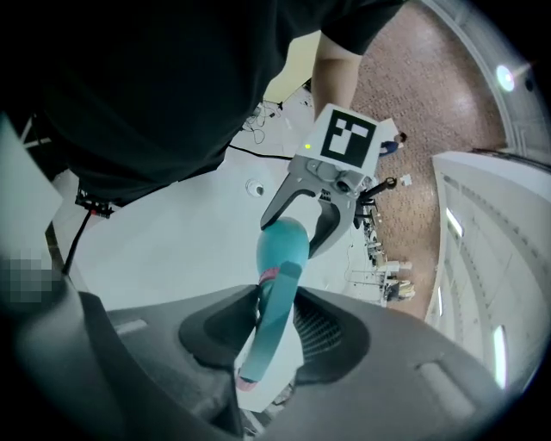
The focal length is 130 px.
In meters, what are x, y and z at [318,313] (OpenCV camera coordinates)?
(0.027, 0.061, 0.073)

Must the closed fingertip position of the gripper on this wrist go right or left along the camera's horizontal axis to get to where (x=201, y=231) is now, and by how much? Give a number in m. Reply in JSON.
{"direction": "left", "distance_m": 0.175}

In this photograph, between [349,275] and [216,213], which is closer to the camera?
[216,213]

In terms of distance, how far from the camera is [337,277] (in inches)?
79.89

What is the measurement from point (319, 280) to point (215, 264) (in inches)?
69.98

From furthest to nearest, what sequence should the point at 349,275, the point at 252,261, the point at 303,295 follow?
the point at 349,275 > the point at 252,261 > the point at 303,295

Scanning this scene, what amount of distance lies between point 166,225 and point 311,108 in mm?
3968

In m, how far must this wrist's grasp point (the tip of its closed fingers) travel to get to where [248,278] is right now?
0.263

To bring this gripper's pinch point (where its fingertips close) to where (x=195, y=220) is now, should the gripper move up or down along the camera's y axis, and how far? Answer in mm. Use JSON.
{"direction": "up", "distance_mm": 55}

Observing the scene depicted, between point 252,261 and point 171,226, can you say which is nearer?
point 171,226

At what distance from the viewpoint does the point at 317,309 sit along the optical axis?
73mm

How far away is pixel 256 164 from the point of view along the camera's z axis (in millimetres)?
418

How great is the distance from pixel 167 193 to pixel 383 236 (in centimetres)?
530.4

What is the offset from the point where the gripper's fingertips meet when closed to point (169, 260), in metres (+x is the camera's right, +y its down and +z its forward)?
(-0.230, 0.032, 0.125)

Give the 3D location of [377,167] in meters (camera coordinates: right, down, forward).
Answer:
(2.911, -1.574, 3.066)

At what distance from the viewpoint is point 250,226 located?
1.213 feet

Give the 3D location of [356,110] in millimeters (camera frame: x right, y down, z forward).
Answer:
(2244, -3130, 2652)

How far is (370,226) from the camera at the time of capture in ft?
11.624

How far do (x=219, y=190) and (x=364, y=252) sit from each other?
3.894 metres

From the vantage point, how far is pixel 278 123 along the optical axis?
1.727 meters

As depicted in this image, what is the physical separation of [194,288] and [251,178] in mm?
343

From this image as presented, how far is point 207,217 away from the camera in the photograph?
11.90 inches

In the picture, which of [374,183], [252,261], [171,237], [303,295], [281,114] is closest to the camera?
[303,295]

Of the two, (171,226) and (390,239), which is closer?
(171,226)

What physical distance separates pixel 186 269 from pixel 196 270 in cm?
2.4

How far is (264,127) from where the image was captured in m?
1.538

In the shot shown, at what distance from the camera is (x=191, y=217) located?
10.95 inches
